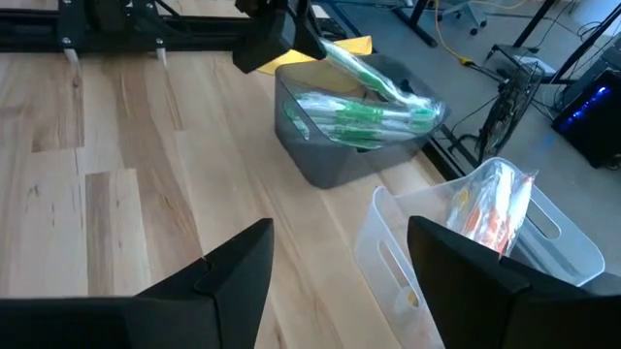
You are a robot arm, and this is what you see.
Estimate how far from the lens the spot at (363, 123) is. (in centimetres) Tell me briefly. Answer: Seen from the camera, the spot at (363, 123) lies at a depth of 38.7 centimetres.
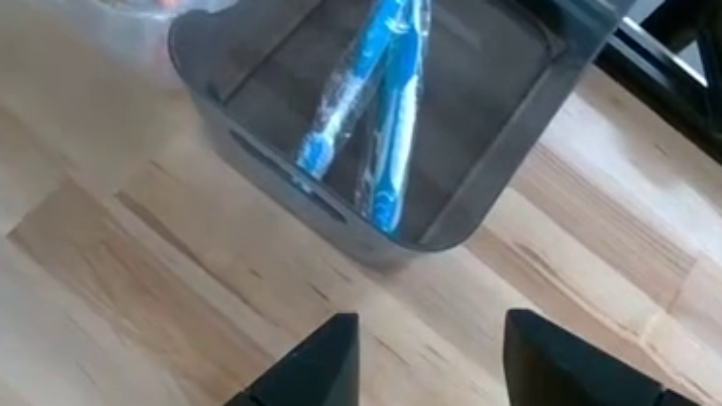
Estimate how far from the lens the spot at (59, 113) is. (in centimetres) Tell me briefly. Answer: Seen from the camera, the spot at (59, 113) lies at a depth of 29.9 centimetres.
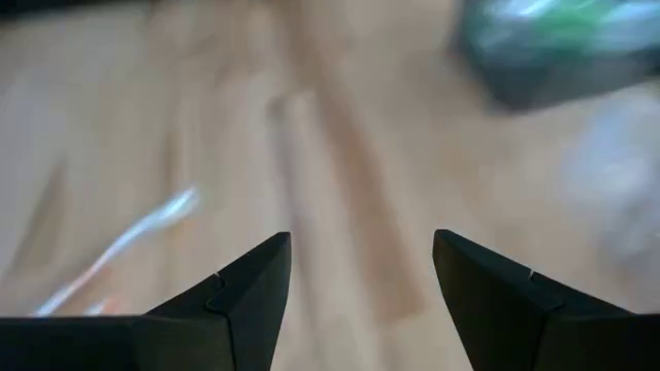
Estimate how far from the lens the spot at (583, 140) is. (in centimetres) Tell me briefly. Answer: Seen from the camera, the spot at (583, 140) lies at a depth of 30.2 centimetres.
